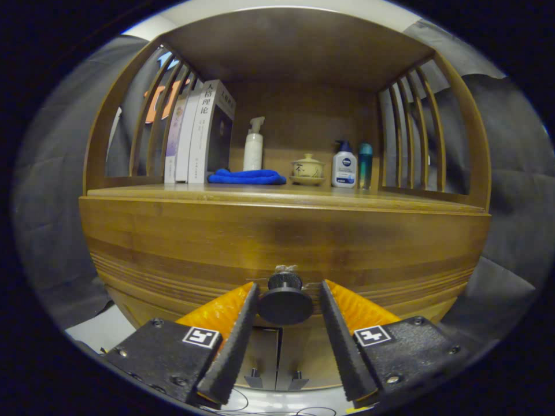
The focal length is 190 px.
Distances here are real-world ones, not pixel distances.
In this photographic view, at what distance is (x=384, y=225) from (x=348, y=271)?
0.052m

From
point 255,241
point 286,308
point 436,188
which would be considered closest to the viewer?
point 286,308

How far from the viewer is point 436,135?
20.8cm

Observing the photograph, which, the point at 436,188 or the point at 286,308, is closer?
the point at 286,308

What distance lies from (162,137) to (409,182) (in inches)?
20.96

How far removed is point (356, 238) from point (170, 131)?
0.401 metres

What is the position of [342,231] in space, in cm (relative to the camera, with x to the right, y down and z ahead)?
(4.8, 2.0, 13.0)

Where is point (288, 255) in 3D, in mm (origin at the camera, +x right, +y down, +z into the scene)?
(8, 41, 135)

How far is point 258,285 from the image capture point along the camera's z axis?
135 mm

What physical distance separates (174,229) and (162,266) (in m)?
0.049

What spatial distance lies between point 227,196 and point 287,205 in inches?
1.75

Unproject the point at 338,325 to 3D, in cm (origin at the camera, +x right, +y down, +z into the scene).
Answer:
(3.1, 7.1, 7.6)

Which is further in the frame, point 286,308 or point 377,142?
point 377,142

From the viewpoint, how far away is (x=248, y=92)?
17.08 inches

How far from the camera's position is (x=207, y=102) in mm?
296

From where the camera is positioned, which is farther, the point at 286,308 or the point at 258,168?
the point at 258,168

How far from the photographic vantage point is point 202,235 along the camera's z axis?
135 millimetres

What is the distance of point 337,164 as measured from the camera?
1.413 feet

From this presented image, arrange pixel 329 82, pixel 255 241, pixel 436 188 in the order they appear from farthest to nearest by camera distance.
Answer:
pixel 329 82
pixel 436 188
pixel 255 241

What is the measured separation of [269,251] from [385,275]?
0.106 m

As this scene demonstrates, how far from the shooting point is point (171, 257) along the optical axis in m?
0.139

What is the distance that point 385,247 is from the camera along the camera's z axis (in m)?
0.131

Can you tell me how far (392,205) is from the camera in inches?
5.03
